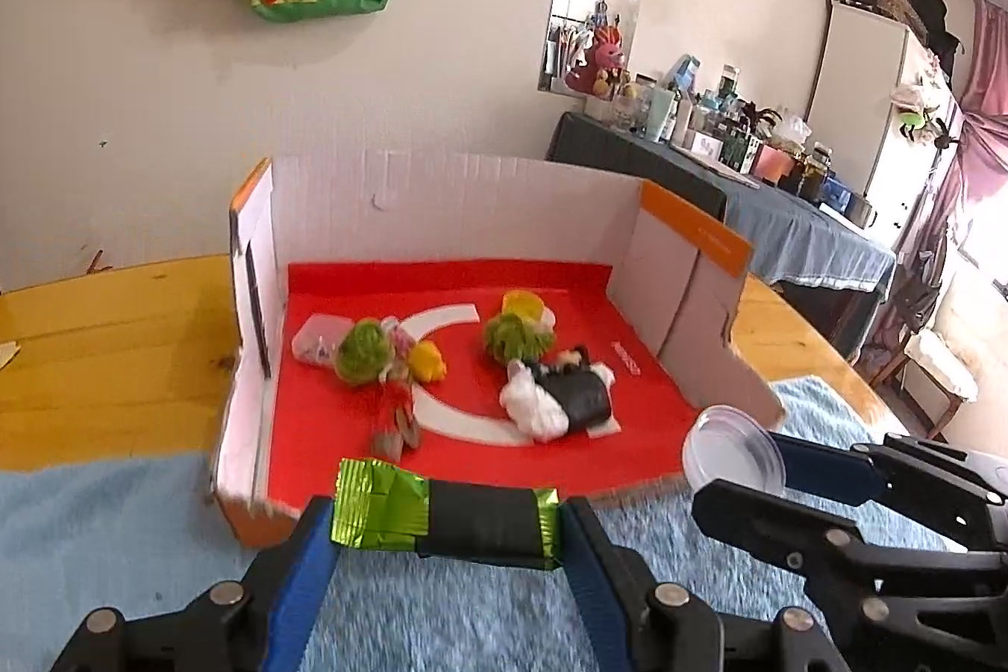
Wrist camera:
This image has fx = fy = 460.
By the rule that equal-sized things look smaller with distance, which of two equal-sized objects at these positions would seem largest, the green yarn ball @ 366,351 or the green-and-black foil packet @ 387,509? the green-and-black foil packet
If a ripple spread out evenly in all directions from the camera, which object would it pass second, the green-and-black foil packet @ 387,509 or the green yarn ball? the green yarn ball
